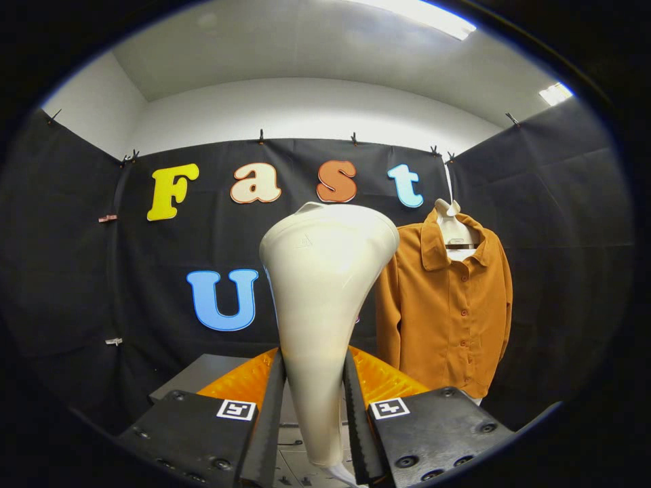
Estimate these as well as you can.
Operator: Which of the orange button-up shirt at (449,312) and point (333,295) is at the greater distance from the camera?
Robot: the orange button-up shirt at (449,312)
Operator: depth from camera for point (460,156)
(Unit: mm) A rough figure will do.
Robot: 1163 mm
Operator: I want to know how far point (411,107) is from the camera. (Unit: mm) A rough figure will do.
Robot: 1339 mm
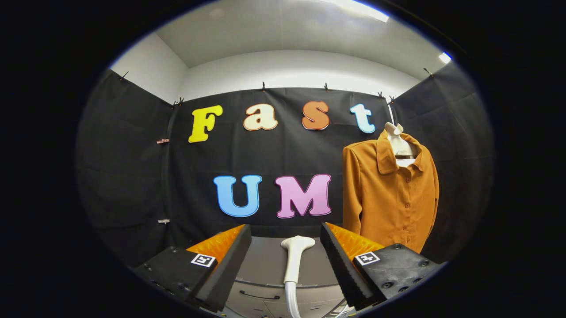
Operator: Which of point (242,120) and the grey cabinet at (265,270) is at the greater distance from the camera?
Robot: point (242,120)
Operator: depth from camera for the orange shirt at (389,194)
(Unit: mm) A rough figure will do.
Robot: 361 mm
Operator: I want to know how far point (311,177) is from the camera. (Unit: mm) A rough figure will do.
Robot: 935 mm
